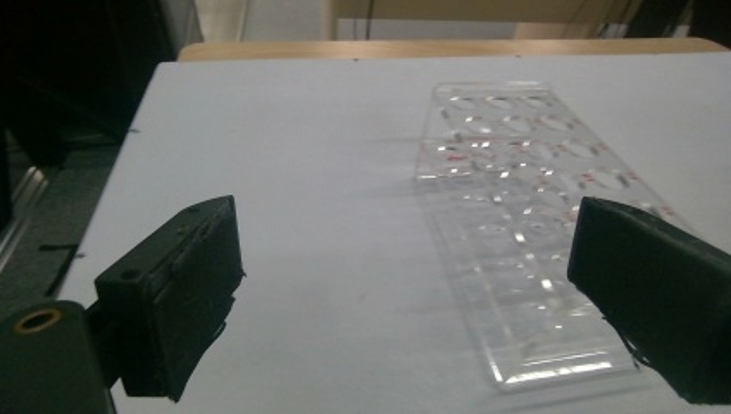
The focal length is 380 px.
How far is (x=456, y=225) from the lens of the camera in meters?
0.246

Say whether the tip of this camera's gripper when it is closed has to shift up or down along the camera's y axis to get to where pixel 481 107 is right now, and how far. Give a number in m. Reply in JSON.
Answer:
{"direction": "up", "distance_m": 0.060}

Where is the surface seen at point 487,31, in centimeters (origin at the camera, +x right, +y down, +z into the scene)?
(74.7, -107.7, 228.5)

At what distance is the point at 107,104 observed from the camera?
1206 mm

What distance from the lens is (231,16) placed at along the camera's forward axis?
237.1cm

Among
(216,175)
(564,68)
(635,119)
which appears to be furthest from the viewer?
(564,68)

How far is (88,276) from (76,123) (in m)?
1.316

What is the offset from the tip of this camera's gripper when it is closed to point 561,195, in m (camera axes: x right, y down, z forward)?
(0.080, -0.007, 0.059)

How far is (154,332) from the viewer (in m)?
0.060

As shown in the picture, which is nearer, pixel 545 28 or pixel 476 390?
pixel 476 390

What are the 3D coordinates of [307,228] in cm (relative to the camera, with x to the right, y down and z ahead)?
(-3.6, 1.3, 23.5)

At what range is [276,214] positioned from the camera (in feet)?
0.795

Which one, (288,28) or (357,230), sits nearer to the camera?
(357,230)

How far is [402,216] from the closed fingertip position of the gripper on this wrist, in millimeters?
138

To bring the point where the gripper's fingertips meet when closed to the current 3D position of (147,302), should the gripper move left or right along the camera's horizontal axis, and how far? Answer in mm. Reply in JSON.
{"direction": "left", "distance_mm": 44}

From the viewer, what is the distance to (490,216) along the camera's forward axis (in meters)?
0.254

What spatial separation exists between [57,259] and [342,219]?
106.8cm

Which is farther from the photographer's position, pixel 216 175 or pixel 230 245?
pixel 216 175

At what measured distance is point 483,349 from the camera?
0.187 m

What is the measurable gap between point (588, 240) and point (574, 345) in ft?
0.415

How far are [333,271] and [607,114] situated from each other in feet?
1.067

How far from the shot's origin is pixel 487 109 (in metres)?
0.216

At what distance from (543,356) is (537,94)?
0.143 metres

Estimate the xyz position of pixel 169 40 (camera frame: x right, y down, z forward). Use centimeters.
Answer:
(-66.6, -56.9, 126.6)

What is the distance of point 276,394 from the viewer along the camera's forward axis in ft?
0.544

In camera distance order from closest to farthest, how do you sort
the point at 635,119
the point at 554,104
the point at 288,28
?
the point at 554,104, the point at 635,119, the point at 288,28

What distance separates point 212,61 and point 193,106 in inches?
5.17
